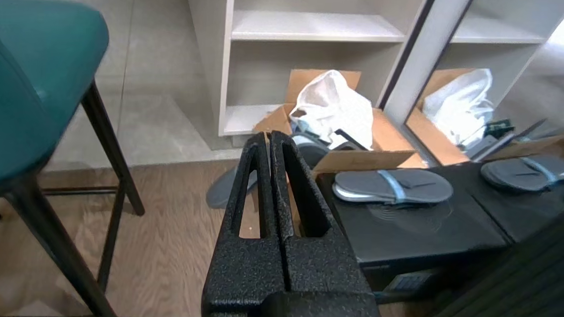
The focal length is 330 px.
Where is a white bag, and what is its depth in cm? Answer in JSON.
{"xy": [458, 106], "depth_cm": 103.2}
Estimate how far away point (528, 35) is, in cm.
109.8
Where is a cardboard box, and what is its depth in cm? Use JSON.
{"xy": [447, 152], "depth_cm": 95.3}
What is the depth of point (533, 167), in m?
0.834
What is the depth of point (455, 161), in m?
0.931
